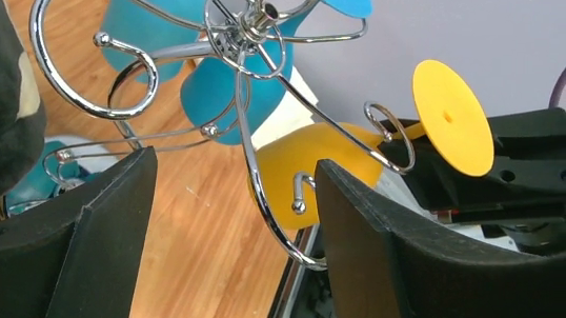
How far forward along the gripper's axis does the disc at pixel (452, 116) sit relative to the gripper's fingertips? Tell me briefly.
Approximately 7.9 cm.
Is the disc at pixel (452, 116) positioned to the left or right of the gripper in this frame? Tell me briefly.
Confirmed: right.
